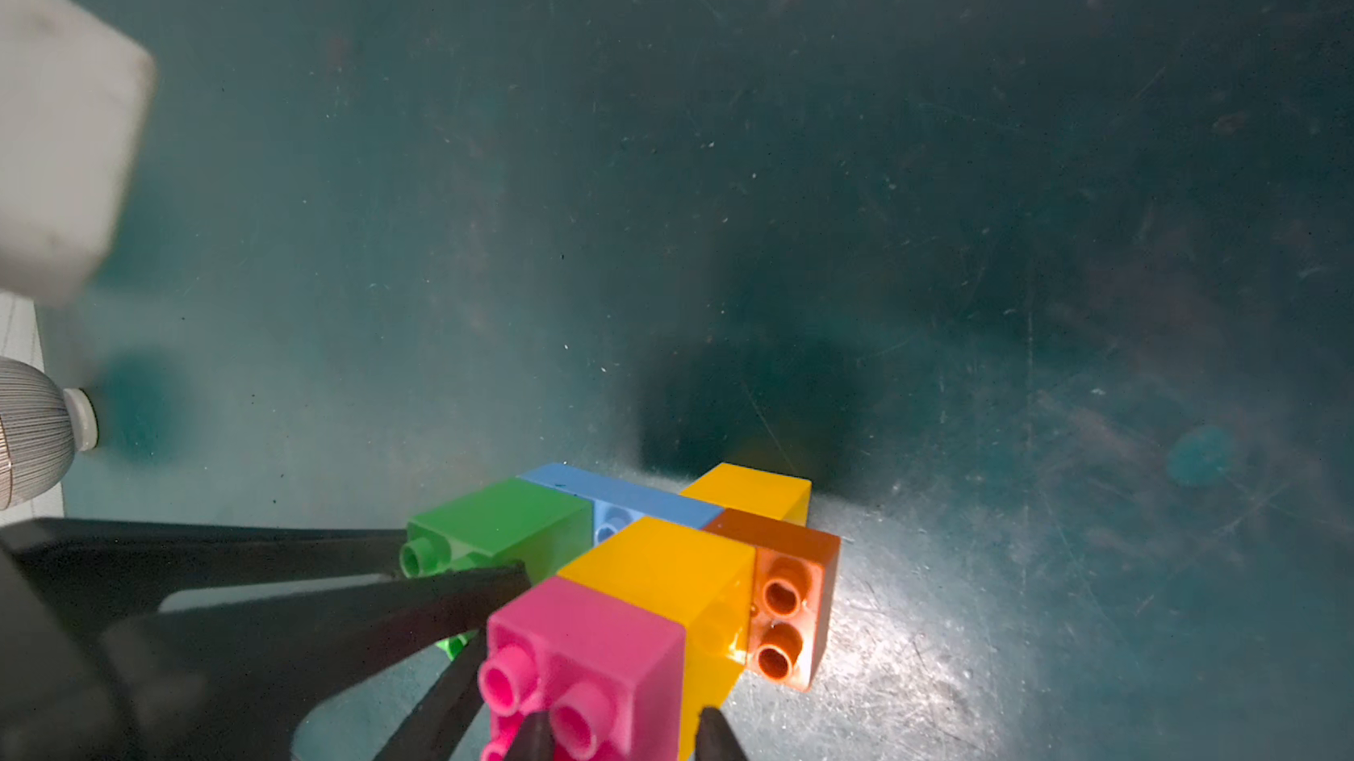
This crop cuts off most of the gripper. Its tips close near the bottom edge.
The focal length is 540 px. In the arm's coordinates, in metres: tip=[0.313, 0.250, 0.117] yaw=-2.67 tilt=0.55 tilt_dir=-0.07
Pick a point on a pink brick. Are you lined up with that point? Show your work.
Pink brick: pixel (585, 654)
Where the gripper would land: (610, 747)
Offset right in the picture ≈ -0.001 m
Offset up in the picture ≈ 0.020 m
Picture right, in the arm's axes = (cos(yaw), sin(yaw)) = (cos(-2.67), sin(-2.67)) = (-0.891, -0.454)
Picture up, in the arm's axes = (-sin(yaw), cos(yaw)) = (0.454, -0.891)
Move = offset right × picture right + offset up × picture up = -0.001 × (-0.891, -0.454) + 0.020 × (0.454, -0.891) = (0.010, -0.017) m
Goal = tip + move = (0.313, 0.250) + (0.010, -0.017) = (0.323, 0.233) m
Length of the move = √(0.010² + (-0.017)²) = 0.01972 m
Lined up (within 0.02 m)? 0.01972 < 0.02, so yes
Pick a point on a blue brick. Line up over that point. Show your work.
Blue brick: pixel (623, 499)
Where the gripper would land: (610, 747)
Offset right in the picture ≈ -0.026 m (measured parallel to the ground, though from here the point appears right of the landing spot)
Offset up in the picture ≈ 0.023 m
Picture right, in the arm's axes = (cos(yaw), sin(yaw)) = (cos(-2.67), sin(-2.67)) = (-0.891, -0.454)
Picture up, in the arm's axes = (-sin(yaw), cos(yaw)) = (0.454, -0.891)
Move = offset right × picture right + offset up × picture up = -0.026 × (-0.891, -0.454) + 0.023 × (0.454, -0.891) = (0.034, -0.009) m
Goal = tip + move = (0.313, 0.250) + (0.034, -0.009) = (0.347, 0.241) m
Length of the move = √(0.034² + (-0.009)²) = 0.035 m
Lined up before moving (within 0.02 m)? 0.035 ≥ 0.02, so no
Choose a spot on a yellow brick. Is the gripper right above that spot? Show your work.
Yellow brick: pixel (676, 570)
Where the gripper would land: (610, 747)
Offset right in the picture ≈ 0.002 m
Offset up in the picture ≈ 0.021 m
Picture right, in the arm's axes = (cos(yaw), sin(yaw)) = (cos(-2.67), sin(-2.67)) = (-0.891, -0.454)
Picture up, in the arm's axes = (-sin(yaw), cos(yaw)) = (0.454, -0.891)
Move = offset right × picture right + offset up × picture up = 0.002 × (-0.891, -0.454) + 0.021 × (0.454, -0.891) = (0.008, -0.020) m
Goal = tip + move = (0.313, 0.250) + (0.008, -0.020) = (0.321, 0.230) m
Length of the move = √(0.008² + (-0.020)²) = 0.022 m
Lined up (within 0.02 m)? 0.022 ≥ 0.02, so no
